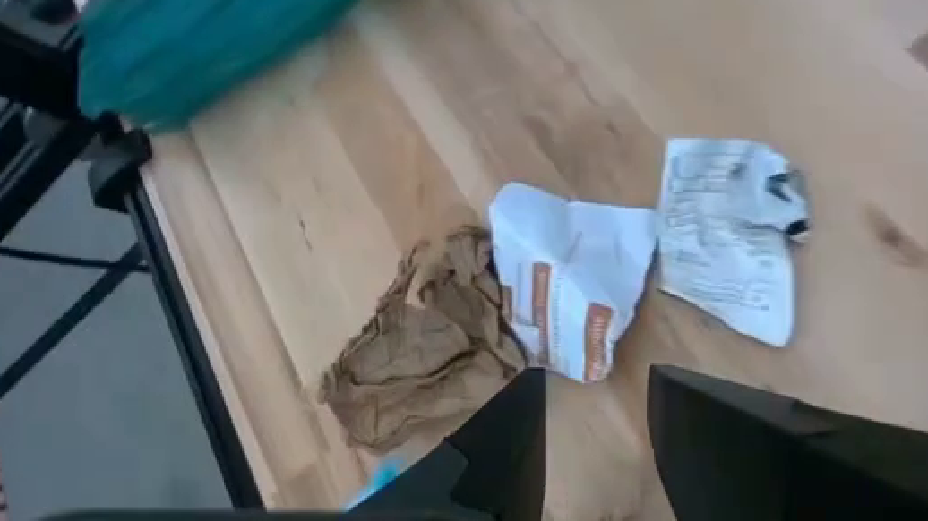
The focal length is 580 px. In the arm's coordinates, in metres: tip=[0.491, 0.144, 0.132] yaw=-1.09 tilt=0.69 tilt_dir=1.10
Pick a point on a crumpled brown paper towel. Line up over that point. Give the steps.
Crumpled brown paper towel: pixel (414, 350)
Going straight down, the gripper lands at: (715, 392)
Error right in the image ≈ -0.120 m
Error up in the image ≈ 0.018 m
Image right, in the arm's axes = (cos(yaw), sin(yaw)) = (cos(-1.09), sin(-1.09)) = (0.462, -0.887)
Image up, in the arm's axes = (-sin(yaw), cos(yaw)) = (0.887, 0.462)
Move = error right × image right + error up × image up = -0.120 × (0.462, -0.887) + 0.018 × (0.887, 0.462) = (-0.039, 0.115) m
Target = tip + move = (0.491, 0.144) + (-0.039, 0.115) = (0.452, 0.259) m
Distance to move = √((-0.039)² + 0.115²) = 0.121 m
Lined up already (within 0.02 m)? 0.121 ≥ 0.02, so no
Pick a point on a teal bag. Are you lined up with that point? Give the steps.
Teal bag: pixel (208, 27)
Going straight down, the gripper lands at: (715, 392)
Error right in the image ≈ -0.260 m
Error up in the image ≈ 0.203 m
Image right, in the arm's axes = (cos(yaw), sin(yaw)) = (cos(-1.09), sin(-1.09)) = (0.462, -0.887)
Image up, in the arm's axes = (-sin(yaw), cos(yaw)) = (0.887, 0.462)
Move = error right × image right + error up × image up = -0.260 × (0.462, -0.887) + 0.203 × (0.887, 0.462) = (0.060, 0.324) m
Target = tip + move = (0.491, 0.144) + (0.060, 0.324) = (0.551, 0.468) m
Distance to move = √(0.060² + 0.324²) = 0.330 m
Lined up (within 0.02 m)? 0.330 ≥ 0.02, so no
